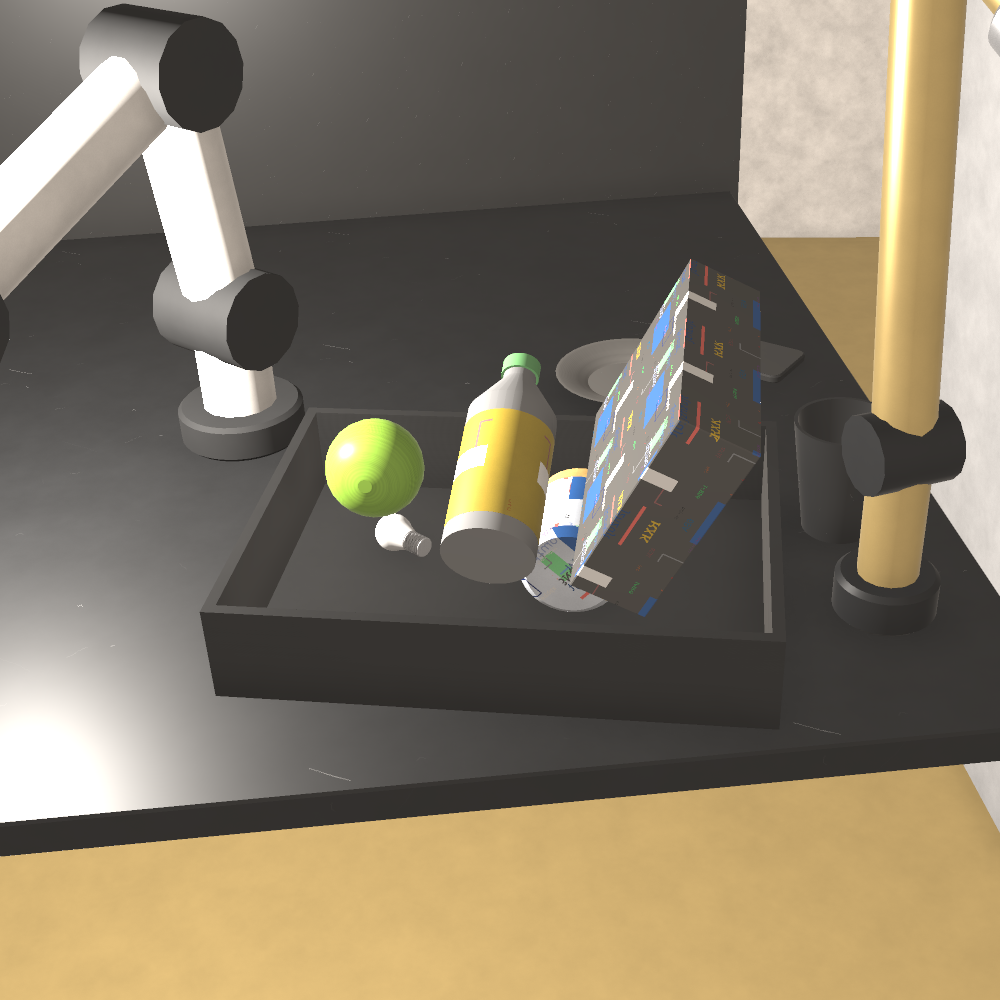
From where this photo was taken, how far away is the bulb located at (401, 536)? 115.5 cm
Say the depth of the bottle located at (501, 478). 102.6 cm
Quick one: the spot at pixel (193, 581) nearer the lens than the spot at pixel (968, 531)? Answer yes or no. yes
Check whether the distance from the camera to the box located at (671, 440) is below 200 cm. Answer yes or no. yes
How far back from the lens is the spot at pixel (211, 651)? 101.0 cm
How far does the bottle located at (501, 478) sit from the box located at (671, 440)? 15.9 cm
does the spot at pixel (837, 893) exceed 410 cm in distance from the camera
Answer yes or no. no
